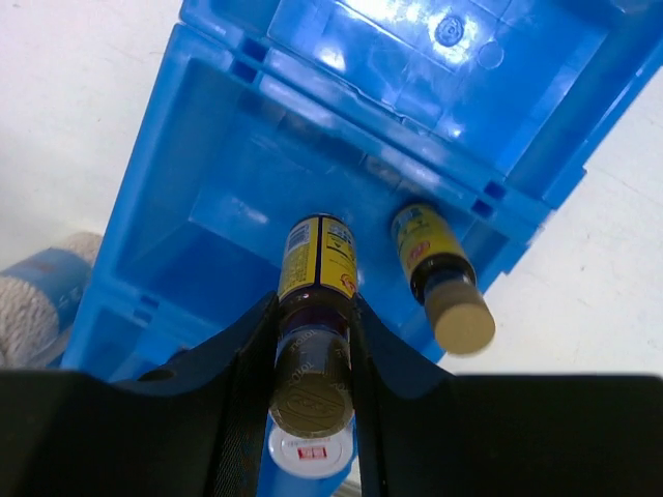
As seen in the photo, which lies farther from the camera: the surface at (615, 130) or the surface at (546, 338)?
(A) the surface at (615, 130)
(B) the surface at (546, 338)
(B) the surface at (546, 338)
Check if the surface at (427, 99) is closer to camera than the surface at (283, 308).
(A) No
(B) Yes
(A) No
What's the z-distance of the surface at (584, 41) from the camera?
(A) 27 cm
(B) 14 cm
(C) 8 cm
(A) 27 cm
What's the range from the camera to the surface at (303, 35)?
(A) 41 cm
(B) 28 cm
(B) 28 cm
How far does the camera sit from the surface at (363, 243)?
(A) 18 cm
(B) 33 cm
(B) 33 cm
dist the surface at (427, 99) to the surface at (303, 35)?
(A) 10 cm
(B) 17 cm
(A) 10 cm
